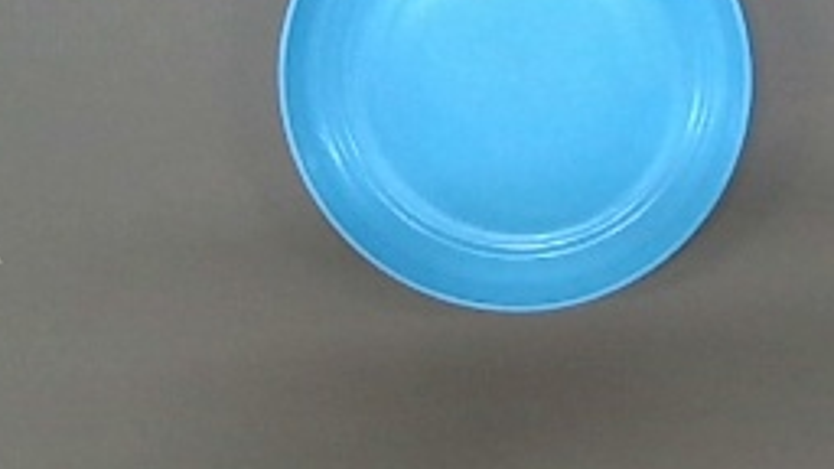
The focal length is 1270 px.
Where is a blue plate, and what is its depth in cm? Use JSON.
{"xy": [513, 53], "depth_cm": 54.9}
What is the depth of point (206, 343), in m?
0.572
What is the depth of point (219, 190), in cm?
56.4
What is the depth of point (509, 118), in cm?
55.2
